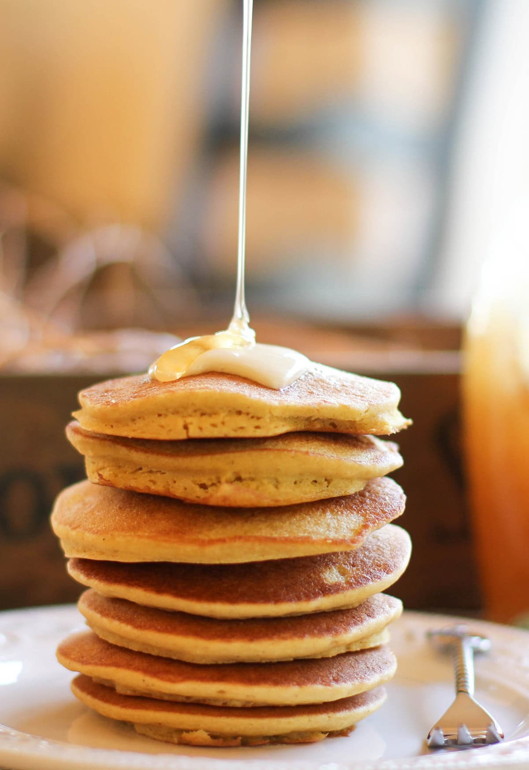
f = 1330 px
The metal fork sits 41.5 centimeters from the camera.
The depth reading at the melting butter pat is 39.8 centimeters.
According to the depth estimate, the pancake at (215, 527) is 38.2 centimeters from the camera.
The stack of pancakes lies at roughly 37.6 centimeters from the camera.
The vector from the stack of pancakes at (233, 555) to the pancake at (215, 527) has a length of 1.1 centimeters.
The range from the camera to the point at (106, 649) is 40.9 centimeters.
